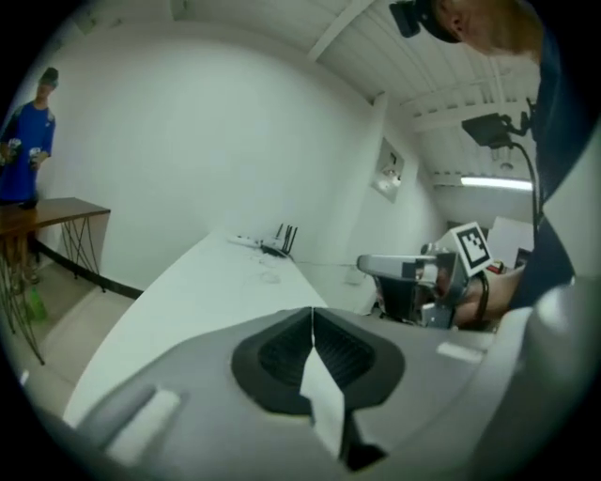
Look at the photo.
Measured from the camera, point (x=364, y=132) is 48.6 in away.
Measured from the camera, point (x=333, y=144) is 45.2 in away.
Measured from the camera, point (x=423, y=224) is 87.6 in away.
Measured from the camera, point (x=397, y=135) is 47.2 in away.
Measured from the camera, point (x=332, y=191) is 49.6 in away.
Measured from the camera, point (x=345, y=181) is 50.6 in away.
